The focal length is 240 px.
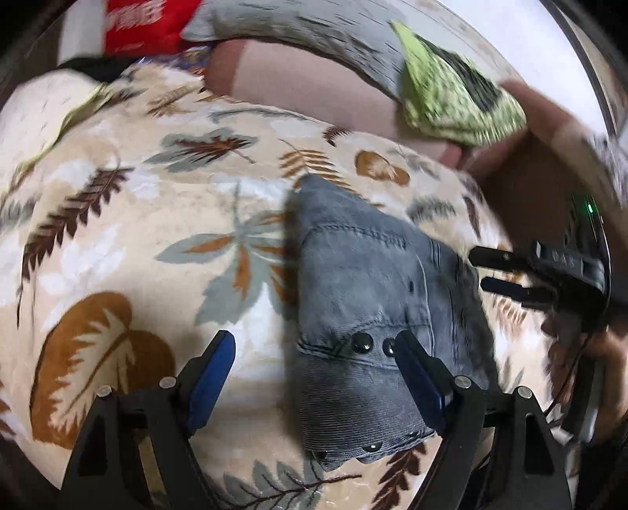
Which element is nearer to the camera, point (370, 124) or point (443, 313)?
point (443, 313)

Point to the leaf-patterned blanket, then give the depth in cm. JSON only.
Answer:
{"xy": [137, 243], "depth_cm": 17.2}

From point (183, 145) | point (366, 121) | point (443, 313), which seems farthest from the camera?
point (366, 121)

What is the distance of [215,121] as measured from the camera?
0.34 metres

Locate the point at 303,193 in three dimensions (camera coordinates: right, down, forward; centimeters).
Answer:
(-0.9, -7.6, 23.3)

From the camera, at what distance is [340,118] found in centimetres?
53.3

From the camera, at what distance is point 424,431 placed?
0.12m

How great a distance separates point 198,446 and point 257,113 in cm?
51.9

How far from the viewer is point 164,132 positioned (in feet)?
0.91

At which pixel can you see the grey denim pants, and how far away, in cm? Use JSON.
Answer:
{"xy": [365, 314], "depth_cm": 15.8}

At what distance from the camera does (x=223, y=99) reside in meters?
0.42

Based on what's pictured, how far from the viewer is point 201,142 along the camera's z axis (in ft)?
0.93

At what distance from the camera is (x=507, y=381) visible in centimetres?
23.0

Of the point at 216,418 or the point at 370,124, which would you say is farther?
the point at 370,124

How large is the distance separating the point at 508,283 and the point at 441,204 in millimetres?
273

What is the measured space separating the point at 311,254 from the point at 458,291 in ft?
0.54

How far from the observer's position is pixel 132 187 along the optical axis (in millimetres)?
198

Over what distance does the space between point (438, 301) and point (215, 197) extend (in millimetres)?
237

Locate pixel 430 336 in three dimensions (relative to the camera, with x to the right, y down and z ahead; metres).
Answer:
(0.090, 0.051, 0.165)
